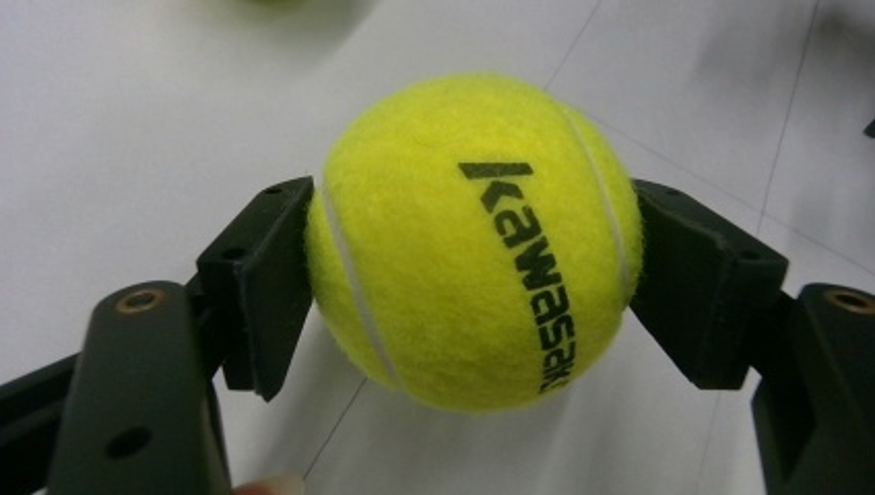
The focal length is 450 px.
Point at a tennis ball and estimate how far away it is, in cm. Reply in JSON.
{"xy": [475, 221], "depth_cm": 5.8}
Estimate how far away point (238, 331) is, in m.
0.074
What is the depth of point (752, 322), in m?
0.076
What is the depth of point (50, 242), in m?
0.118
